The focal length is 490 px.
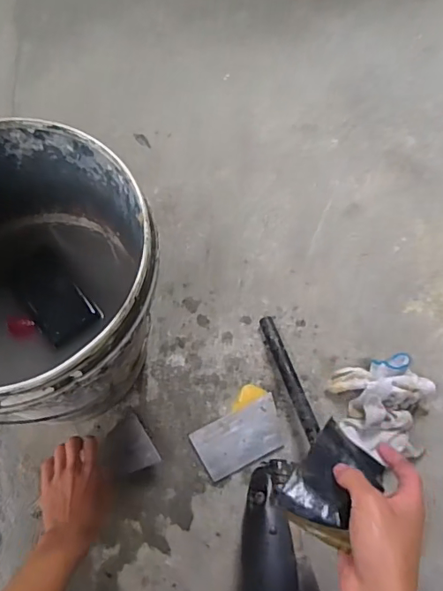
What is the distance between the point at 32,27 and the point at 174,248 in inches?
23.78

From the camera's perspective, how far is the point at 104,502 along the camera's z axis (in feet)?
2.004

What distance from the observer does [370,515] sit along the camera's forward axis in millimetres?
421

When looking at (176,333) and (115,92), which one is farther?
(115,92)

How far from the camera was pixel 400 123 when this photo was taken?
1.016 meters

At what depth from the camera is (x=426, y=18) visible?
111.6 centimetres

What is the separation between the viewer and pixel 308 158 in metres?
0.957

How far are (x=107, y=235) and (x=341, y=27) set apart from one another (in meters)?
0.745

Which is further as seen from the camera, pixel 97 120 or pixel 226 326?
pixel 97 120

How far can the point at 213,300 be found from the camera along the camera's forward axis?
83.9 cm

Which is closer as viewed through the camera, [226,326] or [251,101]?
[226,326]

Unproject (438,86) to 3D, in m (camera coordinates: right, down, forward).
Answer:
(0.410, -0.414, 1.053)

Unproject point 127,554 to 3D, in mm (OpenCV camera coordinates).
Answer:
(-138, 364, 687)

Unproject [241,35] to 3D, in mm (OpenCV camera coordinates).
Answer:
(31, -543, 1039)

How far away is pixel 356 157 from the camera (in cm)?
97.1

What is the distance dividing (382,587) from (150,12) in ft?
3.495

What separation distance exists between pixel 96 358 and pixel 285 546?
14.16 inches

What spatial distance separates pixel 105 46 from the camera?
992 mm

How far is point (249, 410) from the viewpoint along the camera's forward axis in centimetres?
77.8

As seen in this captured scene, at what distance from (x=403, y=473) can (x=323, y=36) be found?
2.977ft

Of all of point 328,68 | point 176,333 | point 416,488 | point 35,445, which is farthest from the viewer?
point 328,68

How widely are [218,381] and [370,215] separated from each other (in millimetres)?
407

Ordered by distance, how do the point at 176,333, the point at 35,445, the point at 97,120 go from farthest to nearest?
the point at 97,120
the point at 176,333
the point at 35,445
